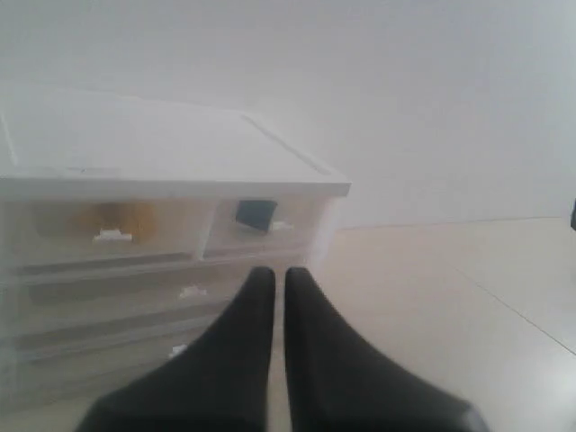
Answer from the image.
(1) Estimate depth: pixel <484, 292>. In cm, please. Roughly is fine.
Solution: roughly 86 centimeters
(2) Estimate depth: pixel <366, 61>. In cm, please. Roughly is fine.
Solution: roughly 76 centimeters
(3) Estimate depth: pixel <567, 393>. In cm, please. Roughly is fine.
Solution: roughly 64 centimeters
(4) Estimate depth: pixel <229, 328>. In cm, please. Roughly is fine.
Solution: roughly 8 centimeters
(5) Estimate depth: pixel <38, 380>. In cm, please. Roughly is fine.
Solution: roughly 41 centimeters
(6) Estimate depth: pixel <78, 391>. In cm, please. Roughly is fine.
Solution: roughly 43 centimeters
